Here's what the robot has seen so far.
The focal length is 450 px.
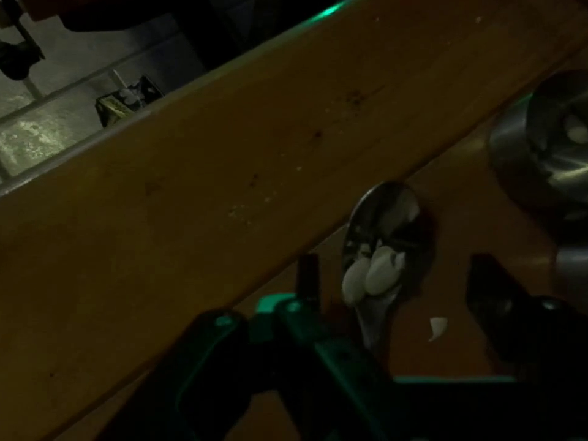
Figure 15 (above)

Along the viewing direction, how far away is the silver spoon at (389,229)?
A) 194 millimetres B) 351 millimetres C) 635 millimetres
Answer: A
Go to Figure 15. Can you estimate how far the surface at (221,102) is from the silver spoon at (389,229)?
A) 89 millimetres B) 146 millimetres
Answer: A
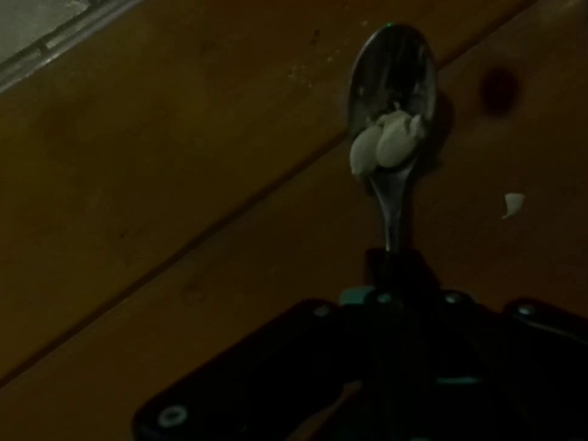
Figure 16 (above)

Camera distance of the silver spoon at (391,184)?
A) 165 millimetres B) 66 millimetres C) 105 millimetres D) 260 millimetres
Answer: A
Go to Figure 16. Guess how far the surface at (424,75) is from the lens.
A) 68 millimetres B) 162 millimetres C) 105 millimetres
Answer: B
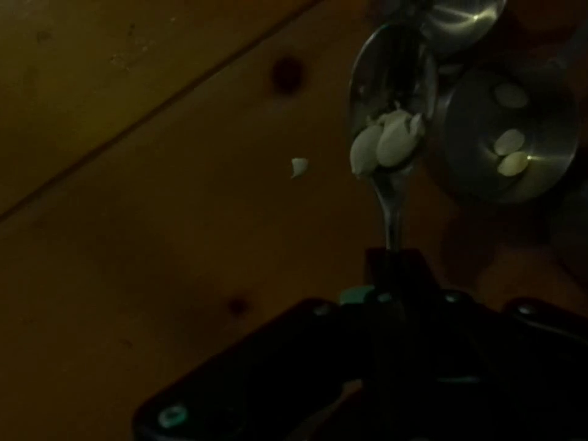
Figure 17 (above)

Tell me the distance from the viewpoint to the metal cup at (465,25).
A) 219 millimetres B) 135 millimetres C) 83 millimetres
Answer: A
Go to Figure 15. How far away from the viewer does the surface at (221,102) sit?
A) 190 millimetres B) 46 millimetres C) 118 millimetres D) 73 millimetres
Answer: A
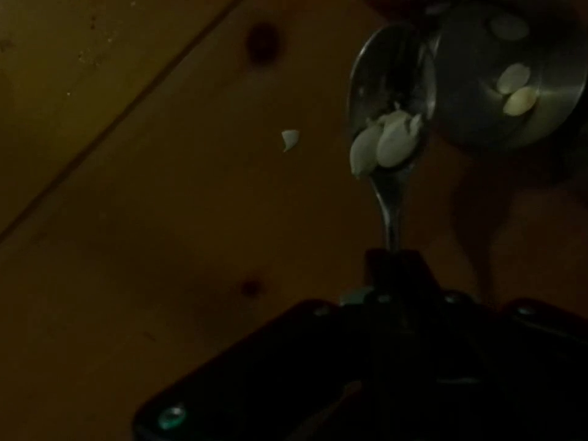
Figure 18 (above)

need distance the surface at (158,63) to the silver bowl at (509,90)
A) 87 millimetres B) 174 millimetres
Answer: B
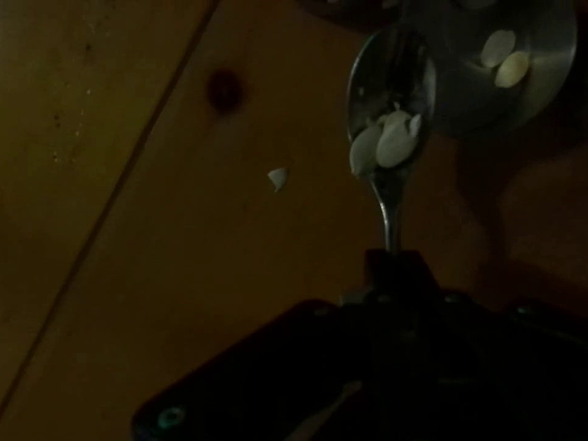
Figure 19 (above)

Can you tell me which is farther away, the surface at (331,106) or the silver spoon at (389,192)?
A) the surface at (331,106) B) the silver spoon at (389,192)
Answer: A
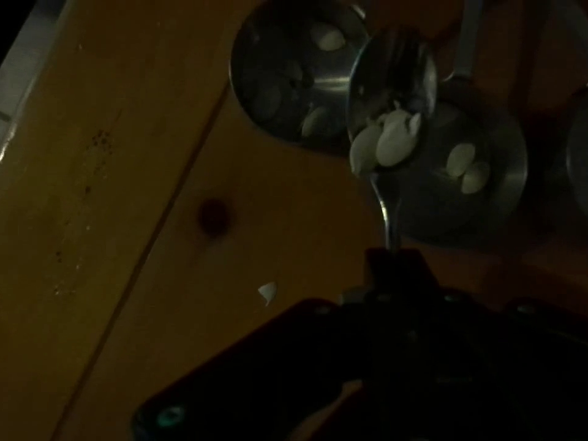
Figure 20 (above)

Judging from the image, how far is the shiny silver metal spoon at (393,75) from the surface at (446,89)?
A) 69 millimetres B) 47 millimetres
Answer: A
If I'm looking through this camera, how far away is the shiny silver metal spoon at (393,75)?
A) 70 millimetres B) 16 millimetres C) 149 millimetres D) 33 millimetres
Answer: C
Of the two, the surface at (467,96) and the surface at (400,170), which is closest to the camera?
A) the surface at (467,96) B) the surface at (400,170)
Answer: B
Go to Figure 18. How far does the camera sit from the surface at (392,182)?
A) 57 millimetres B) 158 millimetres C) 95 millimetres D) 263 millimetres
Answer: B
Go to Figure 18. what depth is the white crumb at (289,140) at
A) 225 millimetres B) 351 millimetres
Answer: A
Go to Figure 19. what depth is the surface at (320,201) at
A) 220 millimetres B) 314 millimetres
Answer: A
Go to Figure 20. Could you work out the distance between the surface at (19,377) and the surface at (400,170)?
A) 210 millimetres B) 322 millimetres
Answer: A
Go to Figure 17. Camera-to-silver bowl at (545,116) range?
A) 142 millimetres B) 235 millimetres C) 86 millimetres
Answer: B
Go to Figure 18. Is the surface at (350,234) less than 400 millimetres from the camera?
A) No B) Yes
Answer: B
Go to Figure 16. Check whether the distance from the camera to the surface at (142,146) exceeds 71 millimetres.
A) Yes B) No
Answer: A
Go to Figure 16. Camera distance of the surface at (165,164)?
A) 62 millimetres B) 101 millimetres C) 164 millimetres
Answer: C
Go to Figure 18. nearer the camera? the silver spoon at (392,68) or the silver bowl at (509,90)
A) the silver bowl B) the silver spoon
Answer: B
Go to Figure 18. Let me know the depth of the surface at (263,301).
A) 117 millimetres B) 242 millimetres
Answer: B
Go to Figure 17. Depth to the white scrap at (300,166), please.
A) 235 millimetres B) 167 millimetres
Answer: A
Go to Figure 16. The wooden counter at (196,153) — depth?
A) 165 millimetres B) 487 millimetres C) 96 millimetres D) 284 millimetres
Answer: A
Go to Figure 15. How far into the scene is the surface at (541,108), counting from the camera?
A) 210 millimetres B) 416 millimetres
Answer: A
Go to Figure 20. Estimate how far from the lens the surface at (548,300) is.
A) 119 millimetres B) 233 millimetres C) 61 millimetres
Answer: B
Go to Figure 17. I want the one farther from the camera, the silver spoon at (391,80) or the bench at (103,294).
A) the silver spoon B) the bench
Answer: B
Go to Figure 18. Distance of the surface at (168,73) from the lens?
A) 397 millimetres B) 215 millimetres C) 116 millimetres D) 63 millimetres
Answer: B
